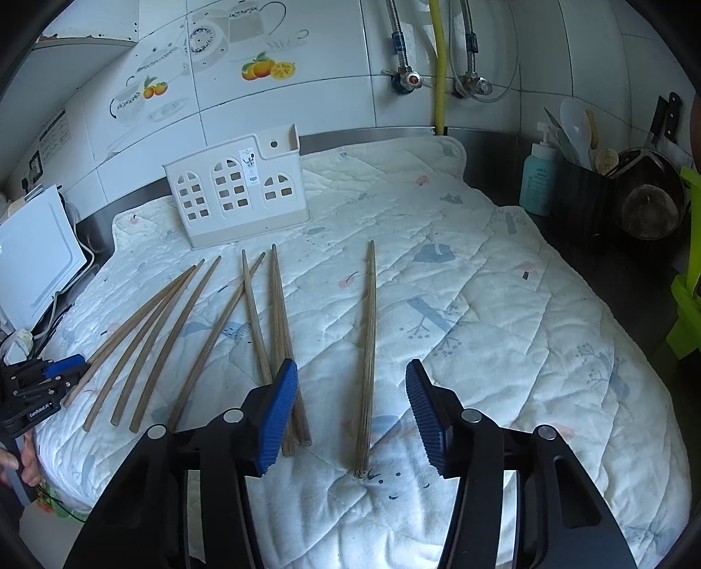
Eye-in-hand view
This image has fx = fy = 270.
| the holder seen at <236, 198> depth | 0.323 m |
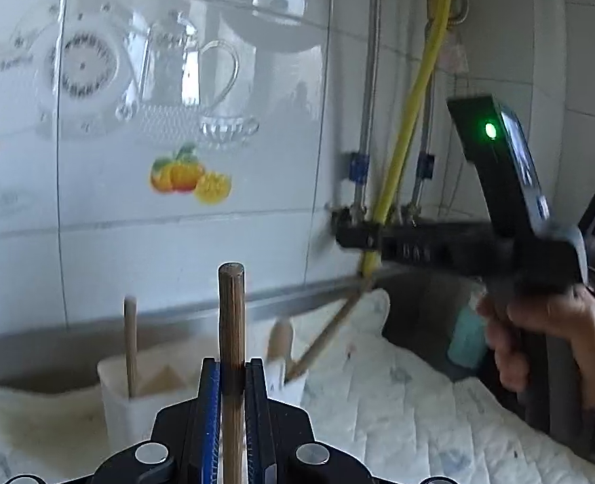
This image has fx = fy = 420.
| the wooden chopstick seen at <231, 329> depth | 0.121 m |
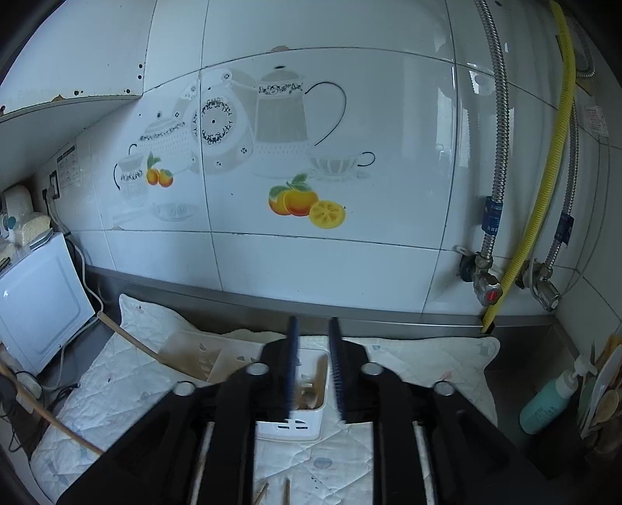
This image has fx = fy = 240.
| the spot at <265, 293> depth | 0.380 m |
